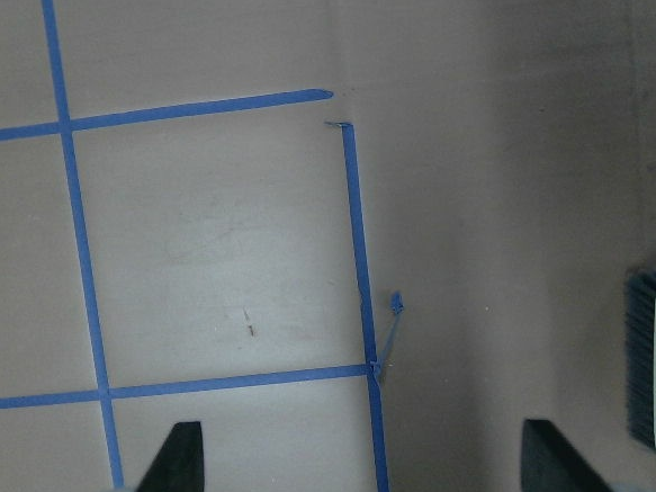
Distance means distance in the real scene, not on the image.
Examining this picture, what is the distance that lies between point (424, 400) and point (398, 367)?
0.121 ft

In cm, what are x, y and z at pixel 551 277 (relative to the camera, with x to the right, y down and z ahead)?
(18.9, 2.7, 44.3)

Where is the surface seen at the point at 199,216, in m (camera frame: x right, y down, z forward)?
(-0.111, -0.025, 0.450)

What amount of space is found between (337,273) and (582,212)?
0.211 m

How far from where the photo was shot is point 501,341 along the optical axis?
449mm

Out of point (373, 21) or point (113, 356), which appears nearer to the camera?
point (373, 21)

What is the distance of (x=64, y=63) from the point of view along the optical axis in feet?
1.453

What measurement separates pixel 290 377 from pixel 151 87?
10.91 inches

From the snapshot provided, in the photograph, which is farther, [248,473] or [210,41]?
[248,473]

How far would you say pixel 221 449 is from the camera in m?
0.468

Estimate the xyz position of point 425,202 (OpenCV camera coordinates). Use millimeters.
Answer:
(83, -37, 441)

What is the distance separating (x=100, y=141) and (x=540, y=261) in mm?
389

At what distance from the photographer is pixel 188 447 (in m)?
0.130

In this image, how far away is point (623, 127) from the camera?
429 mm

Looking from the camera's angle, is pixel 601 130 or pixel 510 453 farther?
pixel 510 453

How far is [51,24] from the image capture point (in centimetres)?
44.0

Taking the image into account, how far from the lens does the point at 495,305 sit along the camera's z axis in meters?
0.447

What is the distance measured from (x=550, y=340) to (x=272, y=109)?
308mm

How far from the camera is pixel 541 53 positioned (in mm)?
427

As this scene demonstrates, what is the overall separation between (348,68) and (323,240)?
5.72 inches

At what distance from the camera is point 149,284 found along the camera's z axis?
0.457 meters
